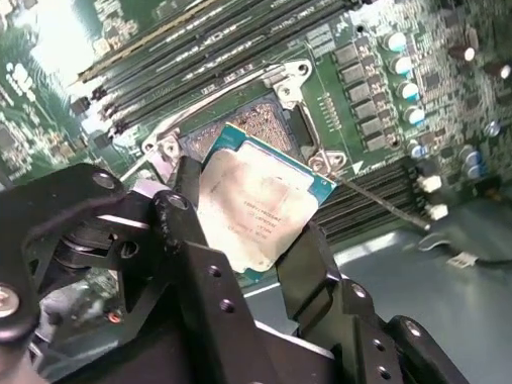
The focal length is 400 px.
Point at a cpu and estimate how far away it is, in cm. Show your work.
Position in the image: (253, 216)
Edge pixels: (199, 176), (298, 234)
Span in the image = sqrt((298 - 199)^2 + (234 - 176)^2) = 115 px
Real span ≈ 4.3 cm
Distance from the camera = focal length * real span / span in the image = 400 * 4.3 / 115 = 15.0 cm
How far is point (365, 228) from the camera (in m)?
0.257
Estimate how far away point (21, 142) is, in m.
0.234
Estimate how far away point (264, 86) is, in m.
0.212
